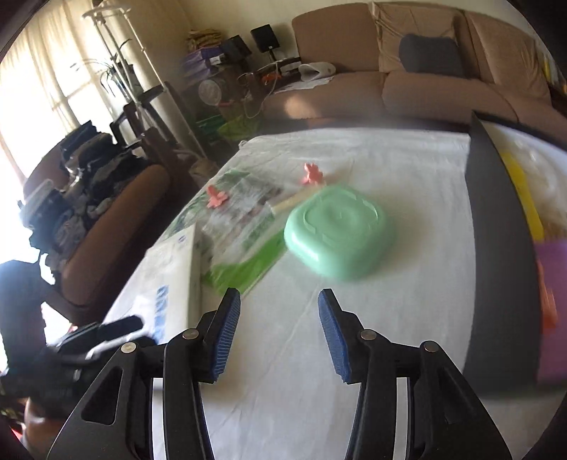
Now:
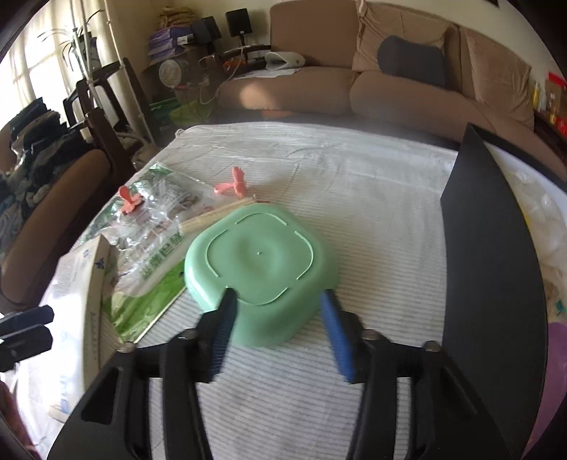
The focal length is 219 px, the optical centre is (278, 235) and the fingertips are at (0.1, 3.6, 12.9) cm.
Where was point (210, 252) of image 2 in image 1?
[307, 218]
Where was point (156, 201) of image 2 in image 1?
[242, 195]
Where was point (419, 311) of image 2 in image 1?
[455, 251]
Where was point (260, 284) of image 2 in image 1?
[346, 234]
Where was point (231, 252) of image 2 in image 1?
[321, 217]
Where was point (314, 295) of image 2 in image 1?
[382, 240]
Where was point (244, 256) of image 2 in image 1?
[331, 218]
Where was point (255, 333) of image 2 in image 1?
[346, 268]
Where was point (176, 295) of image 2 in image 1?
[276, 257]
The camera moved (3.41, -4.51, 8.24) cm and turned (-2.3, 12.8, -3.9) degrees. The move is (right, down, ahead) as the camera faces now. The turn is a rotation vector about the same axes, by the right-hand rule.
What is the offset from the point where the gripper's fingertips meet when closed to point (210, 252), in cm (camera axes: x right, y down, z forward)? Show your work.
Same point in image 1: (307, 218)
Lens distortion: small
Without the rotation = (307, 218) rotated by (2.3, -12.8, 3.9) degrees = (259, 210)
Disparity in x = 259 - 210 = 49 px
Pixels from centre = 259 - 278 = -19 px
Depth = (focal length * move right - pixels from centre * move ahead) / disparity = (219 * 3.41 - (-19) * 8.24) / 49 = (746.79 - (-156.56)) / 49 = 903.35 / 49 = 18.4 cm
Right of the camera ≈ -5.9 cm
Down from the camera ≈ 1.5 cm
From the fingertips = (right, down, depth) - fingertips = (-5.9, 1.5, 18.4) - (0.1, 3.6, 12.9) = (-6.0, -2.1, 5.5) cm
Between the fingers? no
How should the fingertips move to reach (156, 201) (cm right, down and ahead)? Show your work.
Same point in image 1: (242, 195)
Lens distortion: too large to triangulate
Depth ≈ 28.4 cm
Right of the camera ≈ -18.0 cm
Down from the camera ≈ -4.9 cm
From the fingertips = (right, down, depth) - fingertips = (-18.0, -4.9, 28.4) - (0.1, 3.6, 12.9) = (-18.1, -8.5, 15.5) cm
Between the fingers? no
